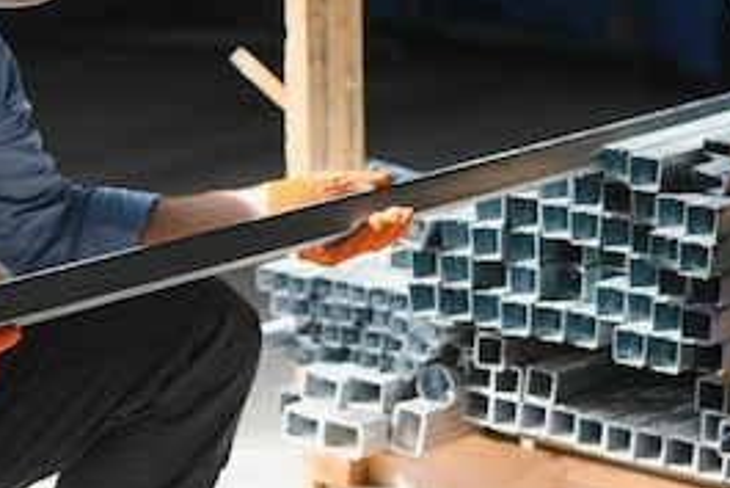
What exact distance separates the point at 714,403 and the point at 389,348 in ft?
2.16

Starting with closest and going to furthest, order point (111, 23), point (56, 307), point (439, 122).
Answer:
1. point (56, 307)
2. point (439, 122)
3. point (111, 23)

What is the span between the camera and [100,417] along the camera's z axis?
13.1ft

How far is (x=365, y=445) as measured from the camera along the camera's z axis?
4657mm

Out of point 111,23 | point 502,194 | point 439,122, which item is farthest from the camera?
point 111,23

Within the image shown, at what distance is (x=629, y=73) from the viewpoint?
936 cm

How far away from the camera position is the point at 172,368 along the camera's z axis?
13.1 ft

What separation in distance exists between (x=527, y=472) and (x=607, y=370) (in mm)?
245

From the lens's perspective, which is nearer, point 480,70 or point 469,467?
point 469,467

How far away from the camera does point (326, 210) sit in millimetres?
3834

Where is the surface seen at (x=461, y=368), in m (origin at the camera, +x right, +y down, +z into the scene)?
(0.17, 0.22, 4.67)

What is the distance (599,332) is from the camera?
4.43 metres

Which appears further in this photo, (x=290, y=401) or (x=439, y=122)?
(x=439, y=122)

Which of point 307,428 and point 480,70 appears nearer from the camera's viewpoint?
point 307,428

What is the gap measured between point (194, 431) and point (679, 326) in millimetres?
853

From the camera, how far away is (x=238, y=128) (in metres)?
8.44

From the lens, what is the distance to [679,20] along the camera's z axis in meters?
9.13

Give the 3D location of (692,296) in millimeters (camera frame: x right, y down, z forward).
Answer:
(542, 86, 4341)

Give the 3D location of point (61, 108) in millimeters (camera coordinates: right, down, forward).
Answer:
(-987, -440, 8624)

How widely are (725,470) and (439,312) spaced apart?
59 centimetres

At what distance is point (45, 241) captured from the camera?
13.5ft

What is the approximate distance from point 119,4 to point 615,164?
619 centimetres

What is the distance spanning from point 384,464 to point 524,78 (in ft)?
14.7
